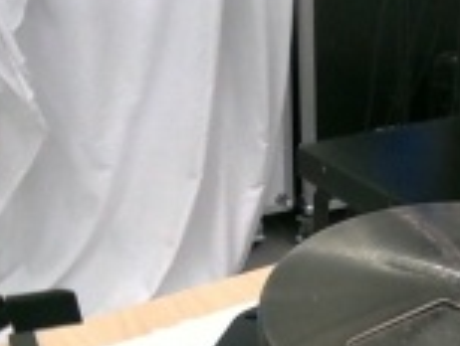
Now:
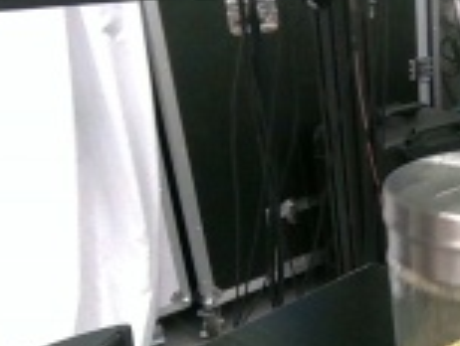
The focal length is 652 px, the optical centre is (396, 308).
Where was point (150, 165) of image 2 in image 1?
[280, 67]
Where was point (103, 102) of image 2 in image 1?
out of view
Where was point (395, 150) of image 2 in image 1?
out of view
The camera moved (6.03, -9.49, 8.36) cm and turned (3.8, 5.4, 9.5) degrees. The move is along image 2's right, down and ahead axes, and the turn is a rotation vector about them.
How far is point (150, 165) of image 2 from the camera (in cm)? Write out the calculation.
Match in image 1: (280, 67)
Lens distortion: small
With the camera's turn undone = (280, 67) rotated by (-3.8, -5.4, -9.5) degrees = (184, 137)
Disparity in x = 184 - 150 = 34 px
Pixels from centre = 184 - 396 = -212 px
Depth = (focal length · move right - pixels from centre · move ahead) / disparity = (652 · 6.03 - (-212) · 8.36) / 34 = (3931.56 - (-1772.32)) / 34 = 5703.88 / 34 = 167.8 cm
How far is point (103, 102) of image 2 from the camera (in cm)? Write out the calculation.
Match in image 1: out of view, so can't triangulate
Depth ≈ 153.2 cm
